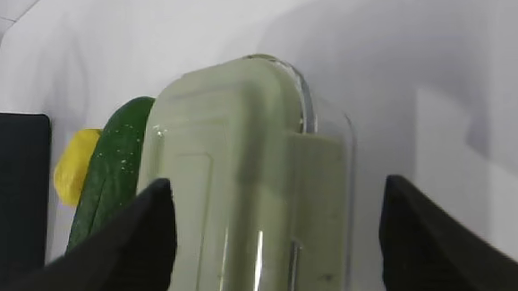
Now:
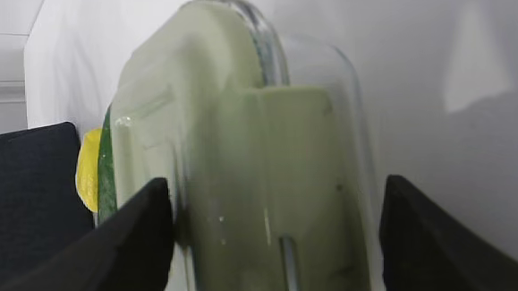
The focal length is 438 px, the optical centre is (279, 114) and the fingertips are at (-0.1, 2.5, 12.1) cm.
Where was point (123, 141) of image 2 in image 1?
[156, 147]
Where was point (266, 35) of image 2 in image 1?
[308, 96]
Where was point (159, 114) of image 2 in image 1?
[202, 131]
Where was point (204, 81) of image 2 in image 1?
[256, 117]
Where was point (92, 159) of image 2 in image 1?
[82, 155]
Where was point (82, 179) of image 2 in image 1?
[64, 171]
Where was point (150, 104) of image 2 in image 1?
[195, 122]
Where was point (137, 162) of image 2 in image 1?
[165, 166]
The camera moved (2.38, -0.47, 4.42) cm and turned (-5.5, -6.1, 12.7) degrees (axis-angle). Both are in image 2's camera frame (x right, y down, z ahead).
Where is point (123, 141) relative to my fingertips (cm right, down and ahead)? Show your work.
Same point in image 1: (156, 147)
Lens distortion: small
Corrected for the turn = (156, 147) rotated by (5.5, 6.1, -12.7) degrees = (211, 125)
Disparity in x = 211 − 123 = 88 px
Pixels from centre = 211 − 279 = -68 px
Depth = (focal length × move right − pixels from centre × move ahead) / disparity = (438 × 2.38 − (-68) × 4.42) / 88 = (1042.44 − (-300.56)) / 88 = 1343 / 88 = 15.3 cm
Right of the camera = (x − centre x) × depth / focal length = (123 − 279) × 15.3 / 438 = -5.4 cm
Down from the camera = (y − centre y) × depth / focal length = (141 − 114) × 15.3 / 438 = 0.9 cm
Offset = (right, down, depth) − fingertips = (-5.4, 0.9, 15.3) − (-0.1, 2.5, 12.1) = (-5.3, -1.6, 3.2) cm
Between the fingers? no
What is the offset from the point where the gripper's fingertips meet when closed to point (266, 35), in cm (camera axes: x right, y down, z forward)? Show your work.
Same point in image 1: (308, 96)
Lens distortion: small
Corrected for the turn = (308, 96) rotated by (5.5, 6.1, -12.7) degrees = (346, 42)
Disparity in x = 346 − 266 = 80 px
Pixels from centre = 346 − 279 = 67 px
Depth = (focal length × move right − pixels from centre × move ahead) / disparity = (438 × 2.38 − 67 × 4.42) / 80 = (1042.44 − 296.14) / 80 = 746.3 / 80 = 9.3 cm
Right of the camera = (x − centre x) × depth / focal length = (266 − 279) × 9.3 / 438 = -0.3 cm
Down from the camera = (y − centre y) × depth / focal length = (35 − 114) × 9.3 / 438 = -1.7 cm
Offset = (right, down, depth) − fingertips = (-0.3, -1.7, 9.3) − (-0.1, 2.5, 12.1) = (-0.2, -4.2, -2.8) cm
Between the fingers? no
